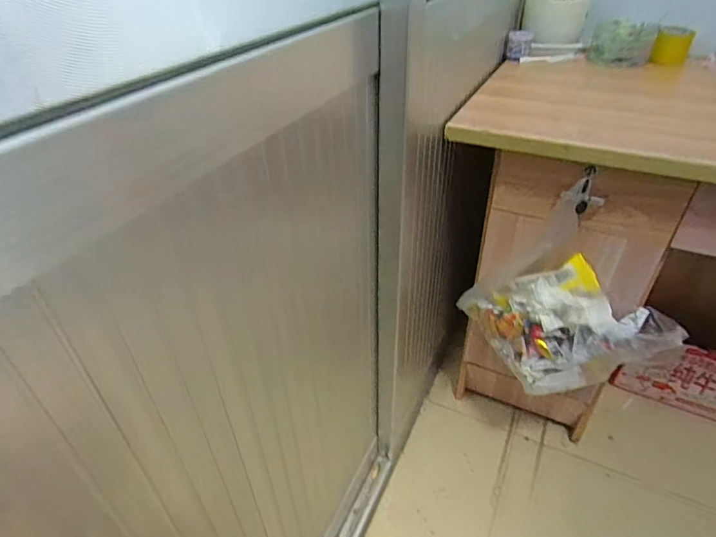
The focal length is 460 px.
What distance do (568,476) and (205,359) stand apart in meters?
0.98

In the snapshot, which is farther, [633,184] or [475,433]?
[475,433]

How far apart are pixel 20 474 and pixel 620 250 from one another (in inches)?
31.11

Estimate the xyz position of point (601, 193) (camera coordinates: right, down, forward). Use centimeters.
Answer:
(38.9, -12.0, 72.8)

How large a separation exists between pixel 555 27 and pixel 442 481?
102.4 cm

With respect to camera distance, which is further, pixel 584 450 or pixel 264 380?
pixel 584 450

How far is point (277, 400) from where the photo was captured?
0.83m

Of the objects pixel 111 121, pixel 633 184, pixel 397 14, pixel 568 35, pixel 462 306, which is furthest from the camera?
pixel 568 35

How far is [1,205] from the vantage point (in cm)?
21.4

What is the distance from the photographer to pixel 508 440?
1.07 m

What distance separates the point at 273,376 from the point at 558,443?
70.9 centimetres

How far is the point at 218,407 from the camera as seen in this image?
2.439ft

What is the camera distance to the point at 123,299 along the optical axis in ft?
0.95

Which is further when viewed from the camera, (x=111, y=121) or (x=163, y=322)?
(x=163, y=322)

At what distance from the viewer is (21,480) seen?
25.8 cm

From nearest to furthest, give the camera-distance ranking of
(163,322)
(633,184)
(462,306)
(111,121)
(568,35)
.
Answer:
(111,121) → (163,322) → (633,184) → (462,306) → (568,35)

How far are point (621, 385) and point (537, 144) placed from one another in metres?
0.83

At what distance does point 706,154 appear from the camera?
65.0cm

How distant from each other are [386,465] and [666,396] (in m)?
0.73

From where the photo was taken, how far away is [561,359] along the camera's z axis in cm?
79.8

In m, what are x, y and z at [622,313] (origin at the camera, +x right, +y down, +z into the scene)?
(0.454, 0.077, 0.784)

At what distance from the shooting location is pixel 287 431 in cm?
89.7

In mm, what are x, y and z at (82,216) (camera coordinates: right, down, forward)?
(-150, -28, 248)
